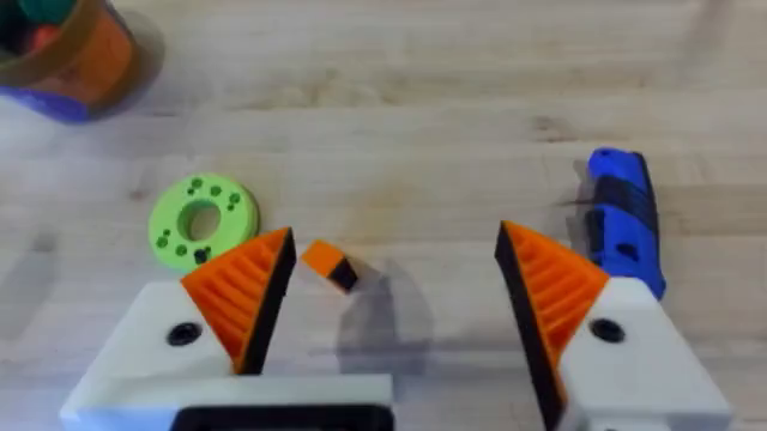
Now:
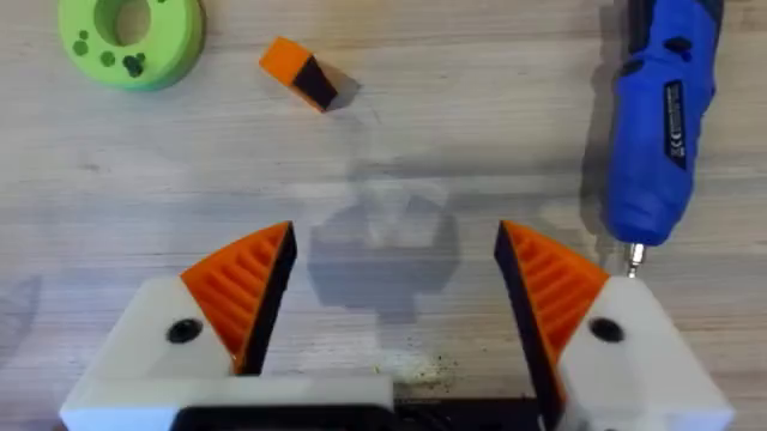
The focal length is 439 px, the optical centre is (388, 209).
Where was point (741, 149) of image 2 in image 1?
[703, 331]
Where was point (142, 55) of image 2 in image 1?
[208, 248]
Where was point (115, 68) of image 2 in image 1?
[186, 257]
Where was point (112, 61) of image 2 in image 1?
[183, 252]
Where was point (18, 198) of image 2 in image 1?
[76, 364]
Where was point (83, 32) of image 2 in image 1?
[166, 230]
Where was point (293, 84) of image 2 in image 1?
[327, 277]
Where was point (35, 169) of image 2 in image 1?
[98, 338]
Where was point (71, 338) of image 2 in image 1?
out of view
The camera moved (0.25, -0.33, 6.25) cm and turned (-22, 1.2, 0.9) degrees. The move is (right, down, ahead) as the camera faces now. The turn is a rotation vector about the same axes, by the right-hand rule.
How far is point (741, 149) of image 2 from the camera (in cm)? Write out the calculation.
Match in image 1: (703, 331)
Lens distortion: small
Without the rotation = (703, 331) rotated by (22, -1.2, -0.9) degrees = (681, 154)
Disparity in x = 681 - 741 = -60 px
Pixels from centre = 681 - 388 = 293 px
Depth = (focal length * move right - pixels from centre * move ahead) / disparity = (439 * 0.25 - 293 * 6.25) / (-60) = (109.75 - 1831.25) / (-60) = -1721.5 / (-60) = 28.7 cm
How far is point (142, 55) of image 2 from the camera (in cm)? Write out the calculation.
Match in image 1: (208, 248)
Lens distortion: small
Without the rotation = (208, 248) rotated by (22, -1.2, -0.9) degrees = (189, 78)
Disparity in x = 189 - 142 = 47 px
Pixels from centre = 189 - 388 = -199 px
Depth = (focal length * move right - pixels from centre * move ahead) / disparity = (439 * 0.25 - (-199) * 6.25) / 47 = (109.75 - (-1243.75)) / 47 = 1353.5 / 47 = 28.8 cm
